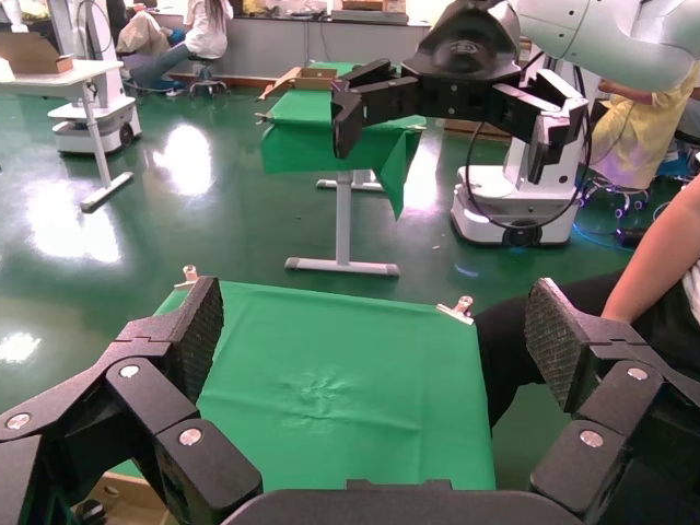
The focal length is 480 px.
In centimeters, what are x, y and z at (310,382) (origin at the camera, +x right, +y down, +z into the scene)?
(-6.2, 18.7, 73.9)

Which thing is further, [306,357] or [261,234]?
[261,234]

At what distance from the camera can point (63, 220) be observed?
2479mm

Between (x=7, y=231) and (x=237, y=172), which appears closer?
(x=7, y=231)

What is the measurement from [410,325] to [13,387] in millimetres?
1429

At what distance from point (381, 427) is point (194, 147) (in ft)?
10.531

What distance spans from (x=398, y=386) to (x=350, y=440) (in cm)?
12.7

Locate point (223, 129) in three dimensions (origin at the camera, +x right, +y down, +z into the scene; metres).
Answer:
(-1.018, -1.069, 3.829)

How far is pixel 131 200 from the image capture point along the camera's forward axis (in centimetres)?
270.9

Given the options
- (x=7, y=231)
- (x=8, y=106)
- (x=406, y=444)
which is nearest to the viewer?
(x=406, y=444)

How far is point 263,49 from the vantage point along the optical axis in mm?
4653

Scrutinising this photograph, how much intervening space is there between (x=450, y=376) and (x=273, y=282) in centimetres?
144.8

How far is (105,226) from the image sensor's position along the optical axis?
2.445 m

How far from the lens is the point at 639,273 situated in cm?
70.5

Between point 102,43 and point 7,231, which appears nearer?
point 7,231

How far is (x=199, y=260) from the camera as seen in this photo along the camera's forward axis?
2233 millimetres

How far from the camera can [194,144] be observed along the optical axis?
351.7 centimetres

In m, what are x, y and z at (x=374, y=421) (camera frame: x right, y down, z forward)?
(0.035, 0.230, 0.684)

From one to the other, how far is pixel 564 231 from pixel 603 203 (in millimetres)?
764

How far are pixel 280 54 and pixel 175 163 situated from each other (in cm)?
207.8

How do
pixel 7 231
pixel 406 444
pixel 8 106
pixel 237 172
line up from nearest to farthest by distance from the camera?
1. pixel 406 444
2. pixel 7 231
3. pixel 237 172
4. pixel 8 106

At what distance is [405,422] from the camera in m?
0.685

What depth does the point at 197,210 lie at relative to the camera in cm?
265.0
